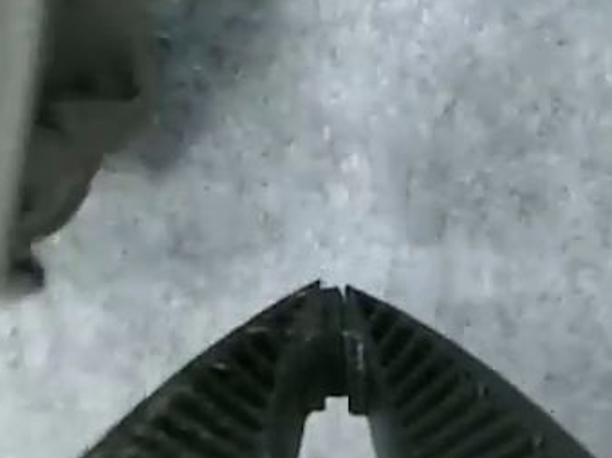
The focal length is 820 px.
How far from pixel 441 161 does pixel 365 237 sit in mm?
19

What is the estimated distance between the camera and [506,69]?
12.6cm

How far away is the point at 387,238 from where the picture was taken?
13.9cm

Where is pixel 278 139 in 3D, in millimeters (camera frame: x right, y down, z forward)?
(-4, -15, 134)

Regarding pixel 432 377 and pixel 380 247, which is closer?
pixel 432 377

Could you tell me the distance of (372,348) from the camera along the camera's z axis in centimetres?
11.8

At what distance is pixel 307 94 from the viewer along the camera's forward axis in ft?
0.427

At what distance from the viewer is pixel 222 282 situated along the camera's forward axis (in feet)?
0.474

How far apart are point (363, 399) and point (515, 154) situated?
4.7 centimetres

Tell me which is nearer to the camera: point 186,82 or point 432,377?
point 432,377

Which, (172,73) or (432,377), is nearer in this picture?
(432,377)

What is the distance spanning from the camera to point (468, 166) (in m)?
0.132

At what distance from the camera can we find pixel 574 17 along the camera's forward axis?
0.398 ft

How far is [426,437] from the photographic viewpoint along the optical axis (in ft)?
0.327

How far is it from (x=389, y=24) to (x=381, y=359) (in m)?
0.051

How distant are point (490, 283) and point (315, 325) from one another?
36 millimetres

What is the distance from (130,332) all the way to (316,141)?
49mm

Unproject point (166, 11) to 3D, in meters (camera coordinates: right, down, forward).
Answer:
(-0.021, -0.033, 0.127)

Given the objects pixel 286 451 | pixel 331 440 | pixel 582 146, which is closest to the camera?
pixel 286 451

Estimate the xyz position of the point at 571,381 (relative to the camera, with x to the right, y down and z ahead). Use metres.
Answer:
(0.049, 0.028, 0.147)

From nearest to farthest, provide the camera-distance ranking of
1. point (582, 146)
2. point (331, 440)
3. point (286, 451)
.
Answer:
point (286, 451)
point (582, 146)
point (331, 440)

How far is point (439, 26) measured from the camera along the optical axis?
0.124m

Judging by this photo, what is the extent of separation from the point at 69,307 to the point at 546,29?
0.094 meters
